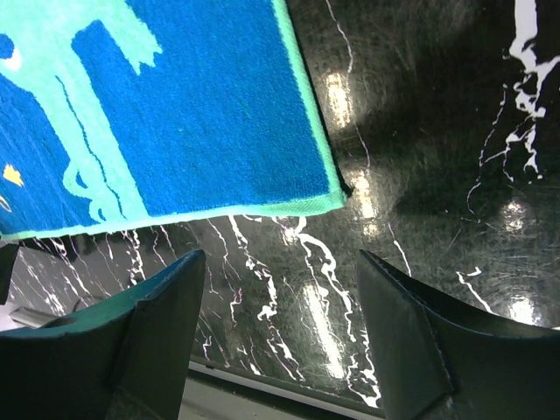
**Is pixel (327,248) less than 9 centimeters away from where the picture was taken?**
No

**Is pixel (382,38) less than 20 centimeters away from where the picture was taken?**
Yes

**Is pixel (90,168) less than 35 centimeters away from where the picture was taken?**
Yes

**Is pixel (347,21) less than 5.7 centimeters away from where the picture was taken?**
No

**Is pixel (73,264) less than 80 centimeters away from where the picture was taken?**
Yes

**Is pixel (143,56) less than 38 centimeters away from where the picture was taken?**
Yes

